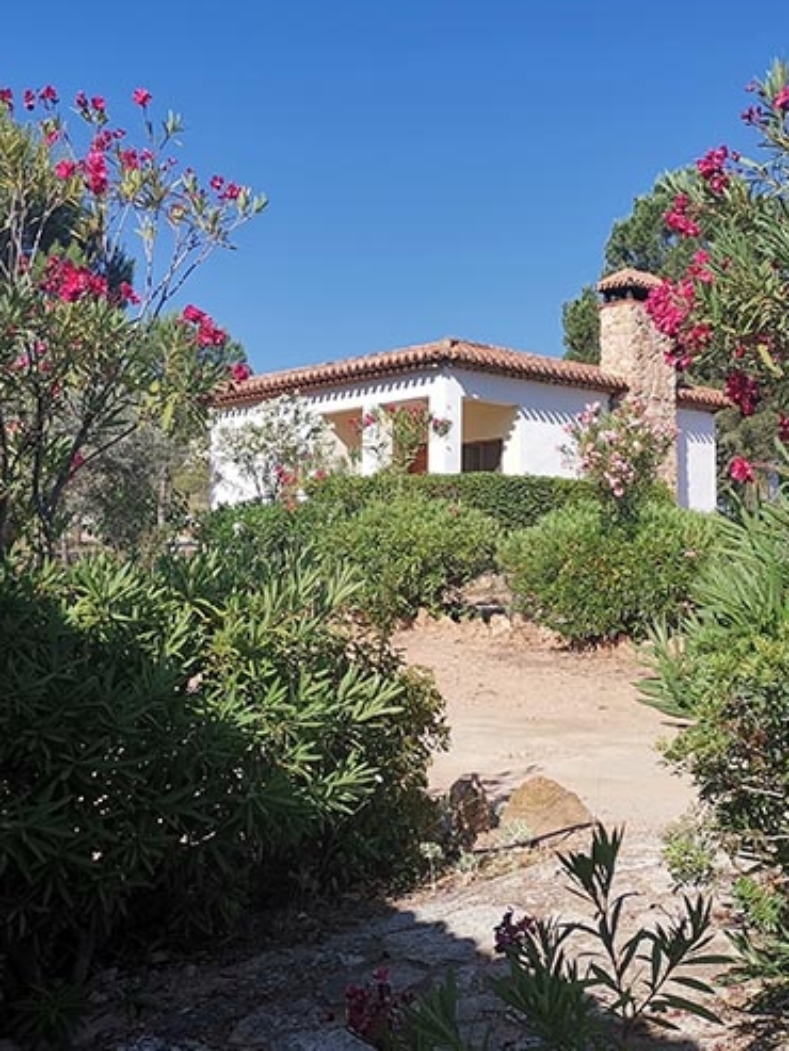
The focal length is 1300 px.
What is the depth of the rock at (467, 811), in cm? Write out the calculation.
Opposite edges: (458, 777), (479, 839)
True span ≈ 30.0 cm
Apparent span = √((479 - 458)² + (839 - 777)²) = 65 px
Distance = focal length · true span / apparent span = 1300 · 30.0 / 65 = 600.0 cm
